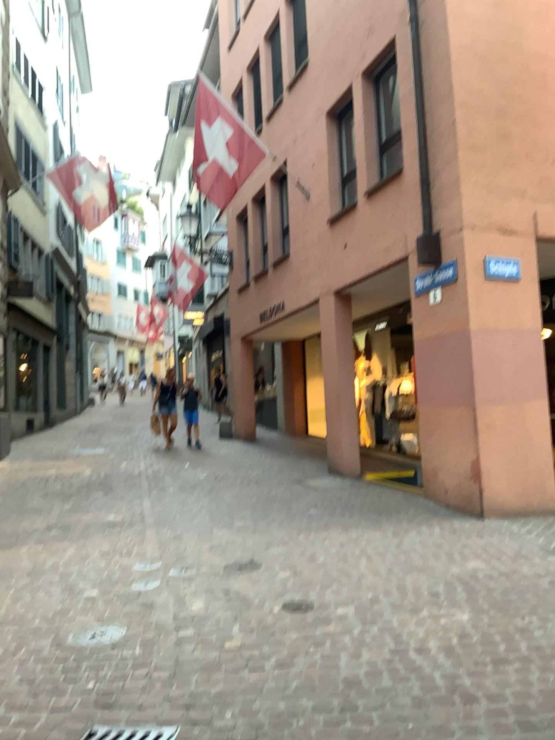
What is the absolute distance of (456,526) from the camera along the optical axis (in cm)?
476

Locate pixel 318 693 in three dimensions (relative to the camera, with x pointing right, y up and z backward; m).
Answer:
(0.18, -1.42, -2.65)

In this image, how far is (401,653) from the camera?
3016 mm

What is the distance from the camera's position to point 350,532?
15.9 ft

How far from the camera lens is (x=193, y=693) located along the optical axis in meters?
2.69

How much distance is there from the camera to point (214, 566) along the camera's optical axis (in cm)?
441

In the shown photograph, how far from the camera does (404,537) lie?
15.1 ft

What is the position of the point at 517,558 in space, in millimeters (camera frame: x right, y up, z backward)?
(1581, -1284, -4059)

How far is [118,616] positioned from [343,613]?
1363mm

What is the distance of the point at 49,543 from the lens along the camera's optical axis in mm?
4879

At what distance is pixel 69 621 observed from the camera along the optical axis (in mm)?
3635

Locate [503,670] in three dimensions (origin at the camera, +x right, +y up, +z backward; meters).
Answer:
(1.03, -1.40, -2.82)

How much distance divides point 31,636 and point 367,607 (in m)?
1.89

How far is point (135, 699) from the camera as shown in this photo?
264 cm
